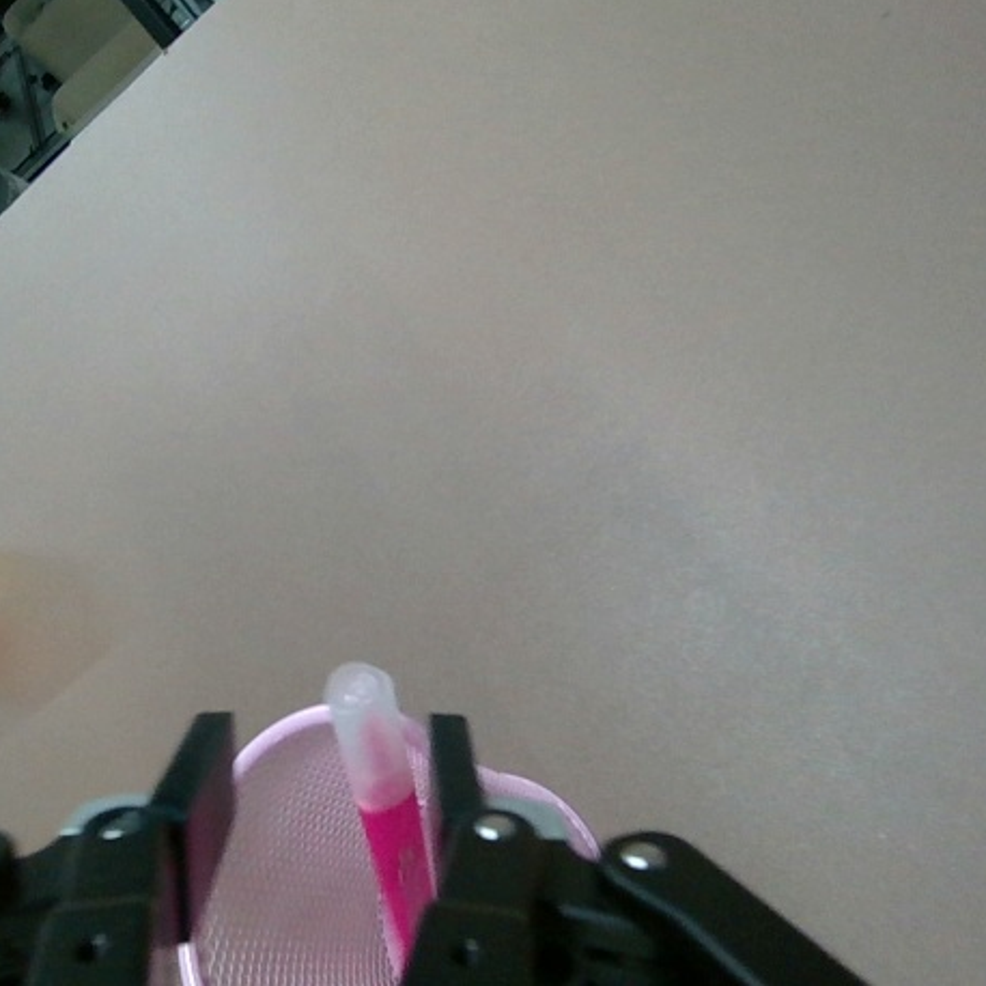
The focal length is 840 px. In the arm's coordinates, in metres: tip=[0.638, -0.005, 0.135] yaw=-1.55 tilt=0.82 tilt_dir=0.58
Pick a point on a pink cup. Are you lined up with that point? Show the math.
Pink cup: pixel (274, 868)
Spot straight below the gripper: (412, 823)
Gap right in the picture ≈ -0.059 m
Gap up in the picture ≈ -0.001 m
Picture right, in the arm's axes = (cos(yaw), sin(yaw)) = (cos(-1.55), sin(-1.55)) = (0.021, -1.000)
Picture up, in the arm's axes = (-sin(yaw), cos(yaw)) = (1.000, 0.021)
Move = gap right × picture right + gap up × picture up = -0.059 × (0.021, -1.000) + (-0.001) × (1.000, 0.021) = (-0.002, 0.059) m
Target = tip + move = (0.638, -0.005) + (-0.002, 0.059) = (0.636, 0.054) m
Distance to move = √((-0.002)² + 0.059²) = 0.059 m
Lined up (within 0.02 m)? 0.059 ≥ 0.02, so no
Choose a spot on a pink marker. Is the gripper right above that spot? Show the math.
Pink marker: pixel (377, 780)
Spot straight below the gripper: (412, 823)
Gap right in the picture ≈ -0.003 m
Gap up in the picture ≈ 0.008 m
Picture right, in the arm's axes = (cos(yaw), sin(yaw)) = (cos(-1.55), sin(-1.55)) = (0.021, -1.000)
Picture up, in the arm's axes = (-sin(yaw), cos(yaw)) = (1.000, 0.021)
Move = gap right × picture right + gap up × picture up = -0.003 × (0.021, -1.000) + 0.008 × (1.000, 0.021) = (0.008, 0.003) m
Target = tip + move = (0.638, -0.005) + (0.008, 0.003) = (0.646, -0.002) m
Distance to move = √(0.008² + 0.003²) = 0.009 m
Lined up (within 0.02 m)? 0.009 < 0.02, so yes
